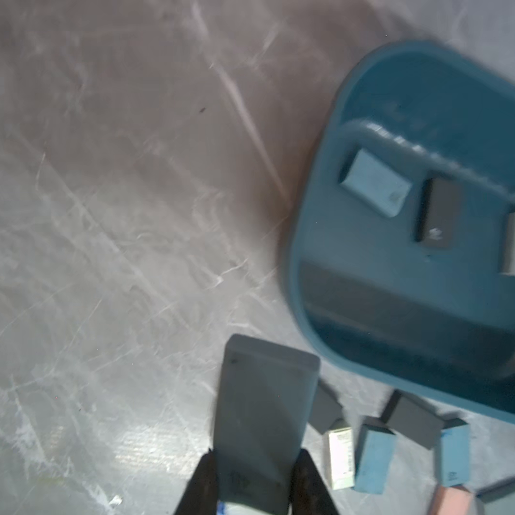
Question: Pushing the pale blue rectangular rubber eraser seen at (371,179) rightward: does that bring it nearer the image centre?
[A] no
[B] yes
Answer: A

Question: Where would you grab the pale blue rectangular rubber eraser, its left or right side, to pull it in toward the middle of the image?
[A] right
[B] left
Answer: B

